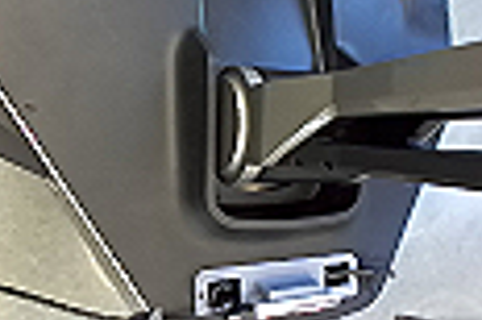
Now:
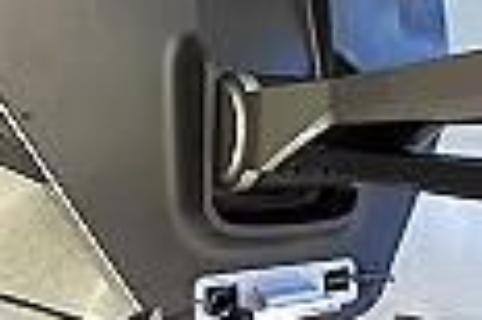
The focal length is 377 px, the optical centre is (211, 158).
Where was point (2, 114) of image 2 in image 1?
[6, 109]
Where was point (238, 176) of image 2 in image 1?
[239, 171]
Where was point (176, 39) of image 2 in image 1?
[180, 35]
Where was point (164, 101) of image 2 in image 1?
[167, 96]
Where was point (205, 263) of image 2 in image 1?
[207, 259]
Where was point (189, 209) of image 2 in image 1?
[192, 205]
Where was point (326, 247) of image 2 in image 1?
[327, 242]
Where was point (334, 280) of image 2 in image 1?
[334, 276]
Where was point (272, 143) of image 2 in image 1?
[275, 136]
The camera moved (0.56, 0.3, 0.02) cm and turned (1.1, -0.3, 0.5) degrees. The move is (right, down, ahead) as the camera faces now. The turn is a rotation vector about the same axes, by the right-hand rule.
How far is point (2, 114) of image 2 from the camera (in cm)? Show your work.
In image 1: (6, 109)
Lens distortion: small
Corrected for the turn = (6, 109) rotated by (-1.1, 0.3, -0.5) degrees = (9, 118)
Shift in x = 9 − 2 = 7 px, too small to triangulate
Depth by eye ≈ 36.6 cm
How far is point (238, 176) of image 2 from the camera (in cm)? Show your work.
In image 1: (239, 171)
Lens distortion: small
Corrected for the turn = (239, 171) rotated by (-1.1, 0.3, -0.5) degrees = (241, 178)
Shift in x = 241 − 238 = 3 px, too small to triangulate
Depth by eye ≈ 36.5 cm
